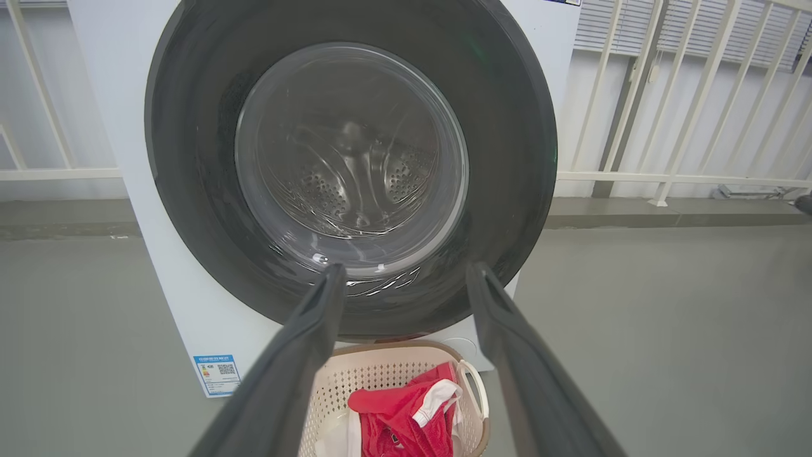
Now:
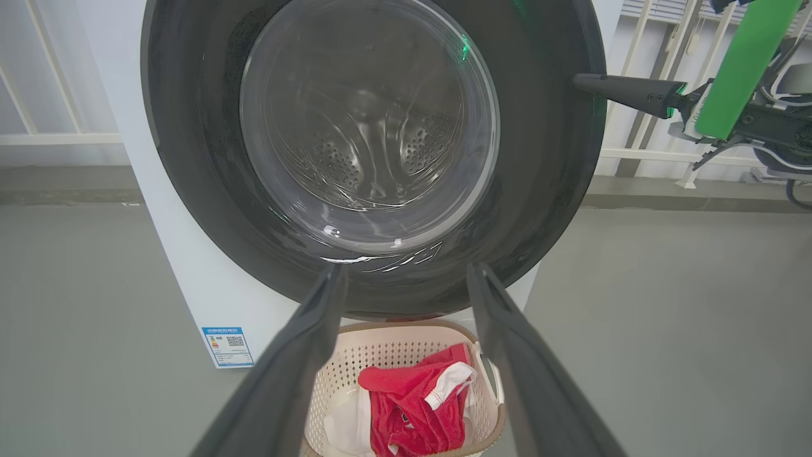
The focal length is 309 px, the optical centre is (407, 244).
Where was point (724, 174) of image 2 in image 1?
[694, 191]
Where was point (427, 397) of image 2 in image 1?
[415, 415]
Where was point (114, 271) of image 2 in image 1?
[103, 304]
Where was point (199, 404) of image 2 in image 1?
[189, 434]
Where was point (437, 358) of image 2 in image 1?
[424, 377]
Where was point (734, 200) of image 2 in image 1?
[705, 216]
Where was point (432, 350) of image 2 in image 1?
[419, 371]
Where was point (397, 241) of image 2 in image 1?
[380, 266]
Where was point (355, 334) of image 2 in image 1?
[345, 357]
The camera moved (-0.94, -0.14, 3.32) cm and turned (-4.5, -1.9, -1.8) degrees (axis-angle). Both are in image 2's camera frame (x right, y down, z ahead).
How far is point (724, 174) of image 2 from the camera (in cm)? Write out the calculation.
Match in image 1: (694, 191)
Lens distortion: too large to triangulate
Estimated depth ≈ 144.3 cm
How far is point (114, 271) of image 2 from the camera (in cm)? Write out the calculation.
Match in image 1: (103, 304)
Lens distortion: too large to triangulate
Estimated depth ≈ 74.7 cm
